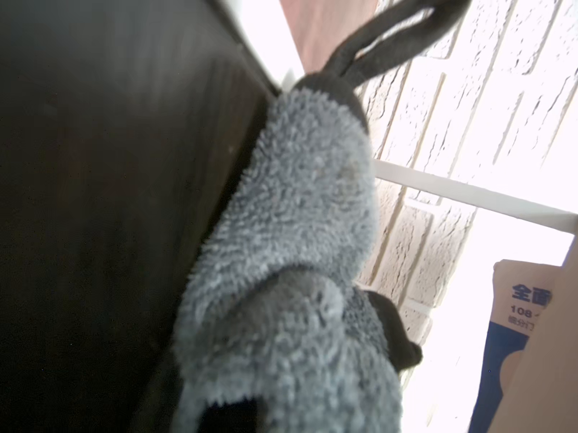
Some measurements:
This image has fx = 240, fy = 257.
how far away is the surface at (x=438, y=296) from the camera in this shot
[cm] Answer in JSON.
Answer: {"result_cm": 37.3}
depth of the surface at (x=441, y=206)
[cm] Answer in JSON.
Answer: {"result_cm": 35.7}
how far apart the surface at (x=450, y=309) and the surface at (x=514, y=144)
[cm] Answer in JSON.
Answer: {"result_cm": 23.7}
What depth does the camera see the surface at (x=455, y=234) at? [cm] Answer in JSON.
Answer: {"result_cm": 35.6}
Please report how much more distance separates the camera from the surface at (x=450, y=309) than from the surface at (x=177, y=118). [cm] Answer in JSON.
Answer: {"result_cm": 32.5}
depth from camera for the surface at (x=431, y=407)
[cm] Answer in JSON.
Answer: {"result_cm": 39.6}
